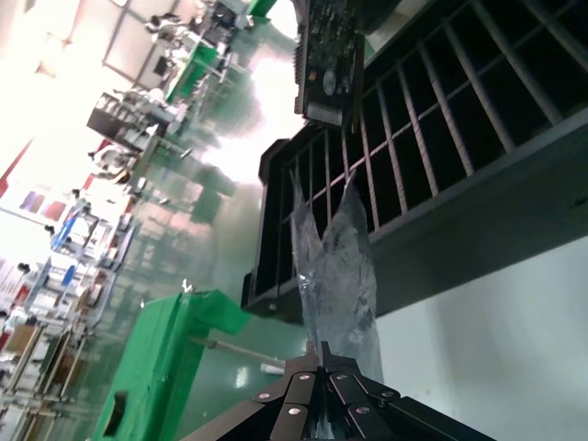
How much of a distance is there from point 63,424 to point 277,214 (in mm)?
6648

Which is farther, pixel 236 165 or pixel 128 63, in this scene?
pixel 128 63

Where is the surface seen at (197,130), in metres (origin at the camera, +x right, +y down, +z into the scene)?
(-1.729, -1.596, 6.527)

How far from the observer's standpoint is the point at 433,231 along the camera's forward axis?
0.35m

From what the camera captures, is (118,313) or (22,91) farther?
(22,91)

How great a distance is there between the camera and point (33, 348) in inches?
233.24

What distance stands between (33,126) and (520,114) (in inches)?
339.92

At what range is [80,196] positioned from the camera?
7185 mm

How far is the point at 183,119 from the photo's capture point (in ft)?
24.55

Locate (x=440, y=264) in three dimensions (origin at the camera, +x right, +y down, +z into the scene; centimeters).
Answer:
(16.7, 5.1, 40.4)

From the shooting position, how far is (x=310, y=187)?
578mm

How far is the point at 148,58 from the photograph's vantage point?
24.531ft

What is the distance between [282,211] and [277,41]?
15.909ft

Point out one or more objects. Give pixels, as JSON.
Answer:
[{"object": "crinkled bag", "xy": [335, 266]}, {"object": "card", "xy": [330, 60]}]

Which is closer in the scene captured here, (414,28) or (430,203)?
(430,203)

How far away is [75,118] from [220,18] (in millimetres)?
3541

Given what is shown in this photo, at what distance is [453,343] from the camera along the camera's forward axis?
42.1cm

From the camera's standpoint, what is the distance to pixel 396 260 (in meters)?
0.40
